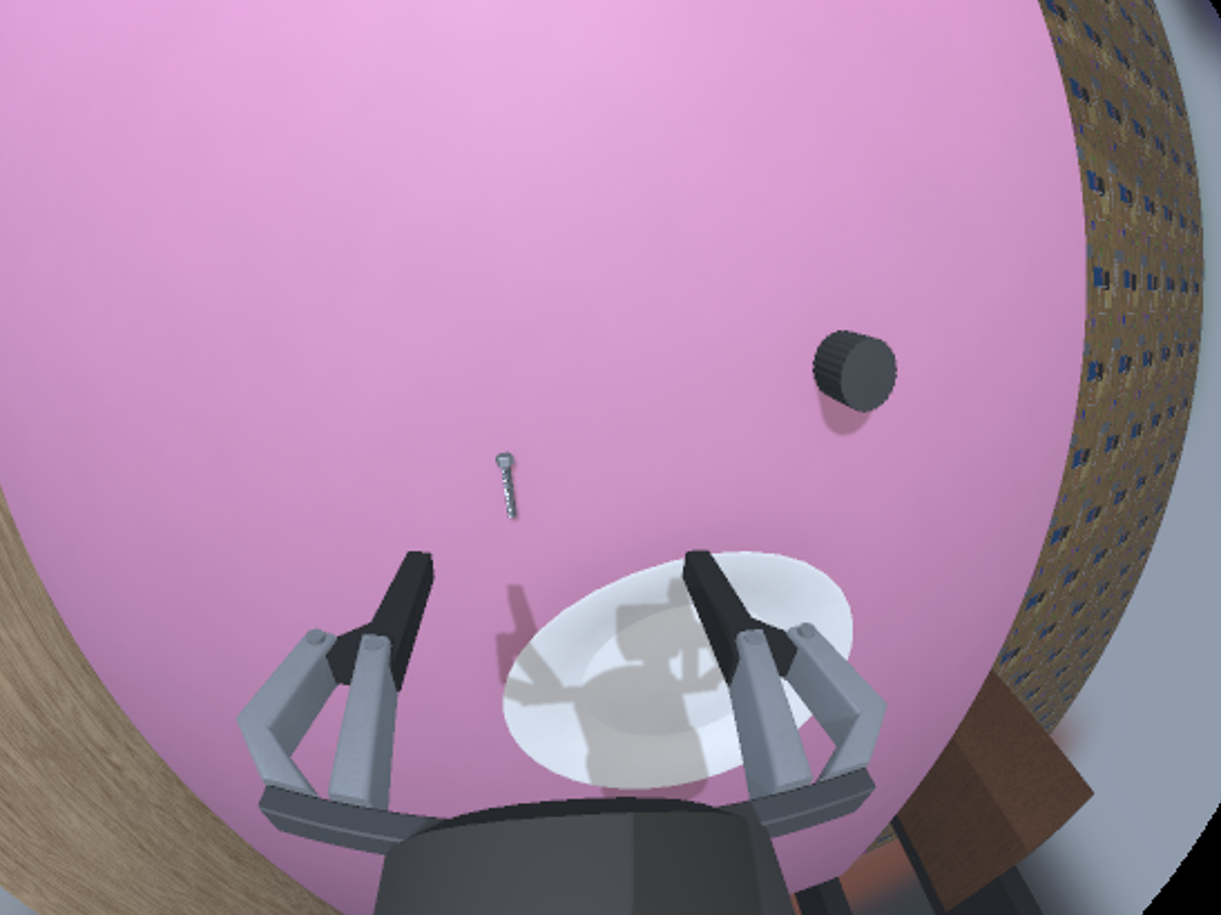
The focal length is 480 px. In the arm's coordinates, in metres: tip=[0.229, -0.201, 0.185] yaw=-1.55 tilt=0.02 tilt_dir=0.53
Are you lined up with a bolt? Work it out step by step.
Bolt: pixel (507, 480)
Where the gripper would land: (553, 449)
Error right in the picture ≈ -0.022 m
Error up in the picture ≈ -0.016 m
Picture right, in the arm's axes = (cos(yaw), sin(yaw)) = (cos(-1.55), sin(-1.55)) = (0.021, -1.000)
Picture up, in the arm's axes = (-sin(yaw), cos(yaw)) = (1.000, 0.021)
Move = error right × picture right + error up × picture up = -0.022 × (0.021, -1.000) + (-0.016) × (1.000, 0.021) = (-0.016, 0.022) m
Goal = tip + move = (0.229, -0.201) + (-0.016, 0.022) = (0.213, -0.179) m
Distance to move = √((-0.016)² + 0.022²) = 0.027 m
Lined up (within 0.02 m)? 0.027 ≥ 0.02, so no
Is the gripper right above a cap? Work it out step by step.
Cap: pixel (856, 369)
Where the gripper would land: (553, 449)
Error right in the picture ≈ 0.145 m
Error up in the picture ≈ 0.050 m
Picture right, in the arm's axes = (cos(yaw), sin(yaw)) = (cos(-1.55), sin(-1.55)) = (0.021, -1.000)
Picture up, in the arm's axes = (-sin(yaw), cos(yaw)) = (1.000, 0.021)
Move = error right × picture right + error up × picture up = 0.145 × (0.021, -1.000) + 0.050 × (1.000, 0.021) = (0.053, -0.144) m
Goal = tip + move = (0.229, -0.201) + (0.053, -0.144) = (0.282, -0.345) m
Distance to move = √(0.053² + (-0.144)²) = 0.153 m
Lined up (within 0.02 m)? 0.153 ≥ 0.02, so no
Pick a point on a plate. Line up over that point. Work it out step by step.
Plate: pixel (655, 672)
Where the gripper would land: (553, 449)
Error right in the picture ≈ 0.069 m
Error up in the picture ≈ -0.157 m
Picture right, in the arm's axes = (cos(yaw), sin(yaw)) = (cos(-1.55), sin(-1.55)) = (0.021, -1.000)
Picture up, in the arm's axes = (-sin(yaw), cos(yaw)) = (1.000, 0.021)
Move = error right × picture right + error up × picture up = 0.069 × (0.021, -1.000) + (-0.157) × (1.000, 0.021) = (-0.156, -0.072) m
Goal = tip + move = (0.229, -0.201) + (-0.156, -0.072) = (0.073, -0.273) m
Distance to move = √((-0.156)² + (-0.072)²) = 0.172 m
Lined up before moving (within 0.02 m)? 0.172 ≥ 0.02, so no
